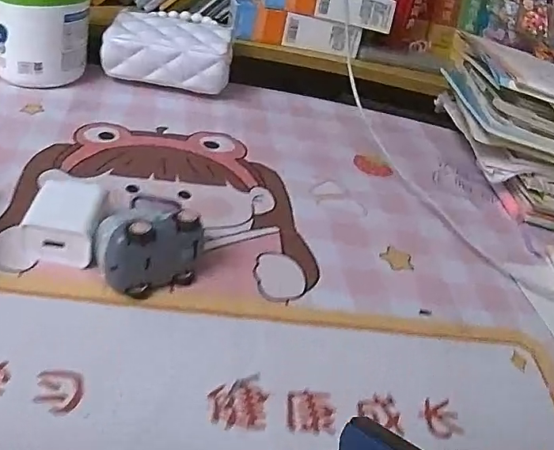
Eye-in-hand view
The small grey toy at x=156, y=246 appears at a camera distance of 12.0 inches.
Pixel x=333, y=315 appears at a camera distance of 13.5 inches.
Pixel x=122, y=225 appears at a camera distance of 11.8 inches.
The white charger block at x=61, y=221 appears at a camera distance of 12.4 inches.
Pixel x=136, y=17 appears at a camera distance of 21.7 inches.
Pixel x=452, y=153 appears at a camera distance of 23.7 inches.
